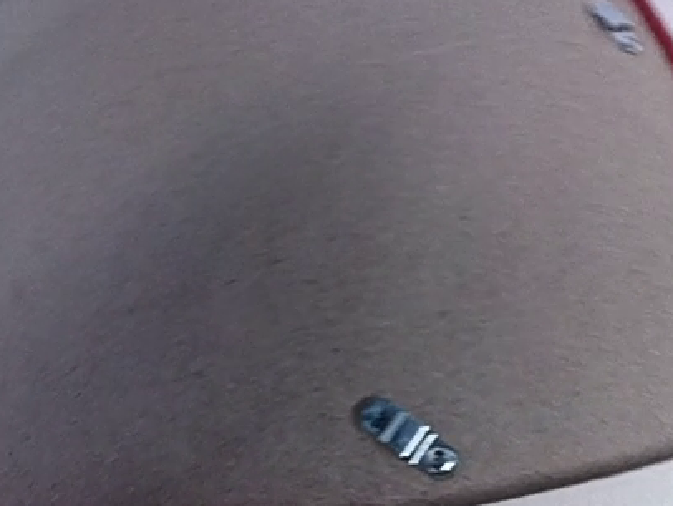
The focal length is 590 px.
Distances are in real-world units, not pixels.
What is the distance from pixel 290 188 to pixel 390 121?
0.034 metres

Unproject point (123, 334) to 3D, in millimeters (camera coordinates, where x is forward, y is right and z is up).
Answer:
(140, -54, -20)

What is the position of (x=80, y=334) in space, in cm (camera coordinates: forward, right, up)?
(14.3, -6.7, -2.1)

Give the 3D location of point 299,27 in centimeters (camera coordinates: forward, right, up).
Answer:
(18.3, -1.2, 7.4)

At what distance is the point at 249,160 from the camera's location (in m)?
0.160

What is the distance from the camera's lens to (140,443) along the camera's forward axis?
125 millimetres

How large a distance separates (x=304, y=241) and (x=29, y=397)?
0.084 meters

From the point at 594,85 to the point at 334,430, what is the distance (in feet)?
0.402

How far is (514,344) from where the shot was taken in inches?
4.93

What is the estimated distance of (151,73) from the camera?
183 millimetres

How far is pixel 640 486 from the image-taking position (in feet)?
0.343

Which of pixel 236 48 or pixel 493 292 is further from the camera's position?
pixel 236 48

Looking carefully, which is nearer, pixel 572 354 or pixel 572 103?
pixel 572 354

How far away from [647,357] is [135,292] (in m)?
0.127

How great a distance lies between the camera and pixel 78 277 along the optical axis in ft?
0.495

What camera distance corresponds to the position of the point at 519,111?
0.156 m

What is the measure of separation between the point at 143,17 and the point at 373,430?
0.168 meters

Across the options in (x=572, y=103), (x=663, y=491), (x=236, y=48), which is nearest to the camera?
(x=663, y=491)

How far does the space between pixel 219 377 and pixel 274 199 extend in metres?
0.049

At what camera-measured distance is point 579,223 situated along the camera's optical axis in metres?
0.138

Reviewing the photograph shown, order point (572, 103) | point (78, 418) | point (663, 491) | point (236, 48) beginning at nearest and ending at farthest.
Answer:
point (663, 491), point (78, 418), point (572, 103), point (236, 48)

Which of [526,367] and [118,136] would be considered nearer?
[526,367]

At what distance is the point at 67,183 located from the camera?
0.166 m
